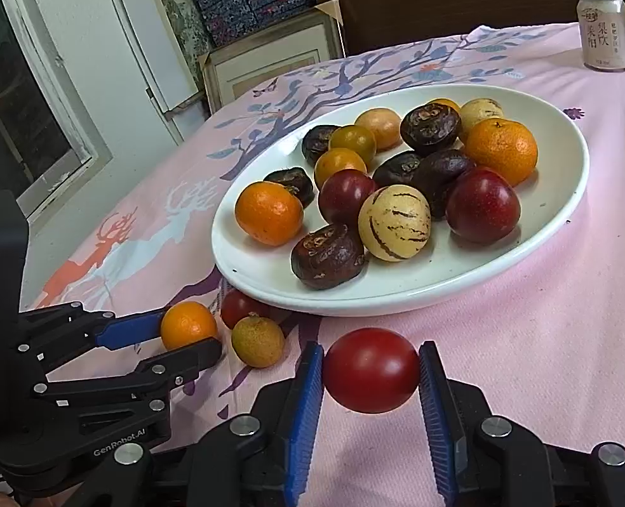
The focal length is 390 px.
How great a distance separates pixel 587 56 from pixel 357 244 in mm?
383

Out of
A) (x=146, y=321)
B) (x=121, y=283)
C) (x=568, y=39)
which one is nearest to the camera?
(x=146, y=321)

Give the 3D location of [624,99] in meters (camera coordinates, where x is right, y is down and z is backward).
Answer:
(0.280, -0.146, -0.255)

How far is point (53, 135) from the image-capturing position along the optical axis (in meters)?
1.165

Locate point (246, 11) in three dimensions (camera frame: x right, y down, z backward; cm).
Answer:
(-30.7, -97.9, -136.8)

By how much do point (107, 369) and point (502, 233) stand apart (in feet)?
0.911

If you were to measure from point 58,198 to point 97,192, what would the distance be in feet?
0.500

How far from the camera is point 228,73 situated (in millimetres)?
1423

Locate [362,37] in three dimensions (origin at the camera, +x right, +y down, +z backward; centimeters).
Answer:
(14.4, -72.2, -115.9)

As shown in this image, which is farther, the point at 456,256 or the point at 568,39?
the point at 568,39

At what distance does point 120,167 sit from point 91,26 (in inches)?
22.56

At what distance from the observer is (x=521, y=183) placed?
0.720 ft

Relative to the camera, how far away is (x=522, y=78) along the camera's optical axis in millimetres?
356

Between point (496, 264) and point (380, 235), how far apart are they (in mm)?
65

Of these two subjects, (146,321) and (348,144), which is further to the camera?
(348,144)

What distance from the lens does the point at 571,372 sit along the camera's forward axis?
129mm

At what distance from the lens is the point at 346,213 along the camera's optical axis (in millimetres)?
228

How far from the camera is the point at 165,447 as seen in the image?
0.611 ft

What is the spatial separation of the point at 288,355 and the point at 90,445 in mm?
114

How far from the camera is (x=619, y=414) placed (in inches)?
4.11

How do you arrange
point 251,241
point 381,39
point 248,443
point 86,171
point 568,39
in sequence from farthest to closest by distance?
1. point 86,171
2. point 381,39
3. point 568,39
4. point 251,241
5. point 248,443

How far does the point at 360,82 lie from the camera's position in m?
0.531

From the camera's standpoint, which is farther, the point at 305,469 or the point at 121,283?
the point at 121,283
